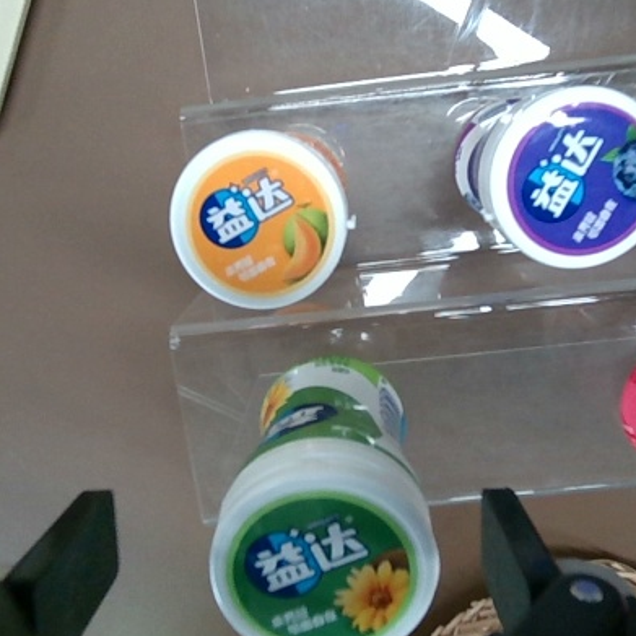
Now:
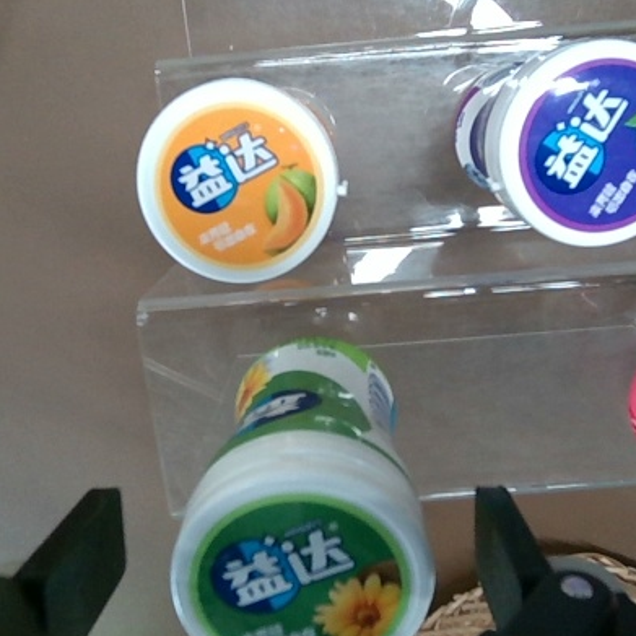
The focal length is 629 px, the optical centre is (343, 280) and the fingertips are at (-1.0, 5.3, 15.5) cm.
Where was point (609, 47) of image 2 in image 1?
[585, 93]
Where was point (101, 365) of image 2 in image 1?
[131, 386]
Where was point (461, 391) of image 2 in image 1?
[465, 402]
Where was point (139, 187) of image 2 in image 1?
[171, 227]
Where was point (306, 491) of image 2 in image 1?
[325, 489]
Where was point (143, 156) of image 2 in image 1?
[175, 199]
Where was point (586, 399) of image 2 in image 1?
[581, 407]
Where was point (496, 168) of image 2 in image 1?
[488, 200]
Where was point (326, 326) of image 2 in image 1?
[340, 345]
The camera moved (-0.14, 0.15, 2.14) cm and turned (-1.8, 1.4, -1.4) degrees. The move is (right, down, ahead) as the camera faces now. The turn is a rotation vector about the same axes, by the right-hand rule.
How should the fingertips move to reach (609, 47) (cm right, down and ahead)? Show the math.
Same point in image 1: (585, 93)
Lens distortion: small
Corrected for the turn = (585, 93) rotated by (1.8, -1.4, 1.4) degrees = (574, 79)
Disparity in x = 574 - 609 = -35 px
Pixels from centre = 574 - 343 = 231 px
Depth = (focal length · move right - pixels from centre · move ahead) / disparity = (629 · (-0.14) - 231 · 2.14) / (-35) = (-88.06 - 494.34) / (-35) = -582.4 / (-35) = 16.6 cm
Right of the camera = (x - centre x) · depth / focal length = (609 - 343) · 16.6 / 629 = 7.0 cm
Down from the camera = (y - centre y) · depth / focal length = (47 - 280) · 16.6 / 629 = -6.1 cm
Offset = (right, down, depth) - fingertips = (7.0, -6.1, 16.6) - (-1.0, 5.3, 15.5) = (8.0, -11.4, 1.1) cm
If I closed now, would that point be between the fingertips? no
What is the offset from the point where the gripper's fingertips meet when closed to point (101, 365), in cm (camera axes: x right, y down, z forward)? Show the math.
Same point in image 1: (131, 386)
Lens distortion: small, but the point shifts too little to triangulate reliably
Estimated depth ≈ 36.3 cm
Right of the camera = (x - centre x) · depth / focal length = (101 - 343) · 36.3 / 629 = -14.0 cm
Down from the camera = (y - centre y) · depth / focal length = (365 - 280) · 36.3 / 629 = 4.9 cm
Offset = (right, down, depth) - fingertips = (-14.0, 4.9, 36.3) - (-1.0, 5.3, 15.5) = (-13.0, -0.4, 20.8) cm
If I closed now, would that point be between the fingertips? no
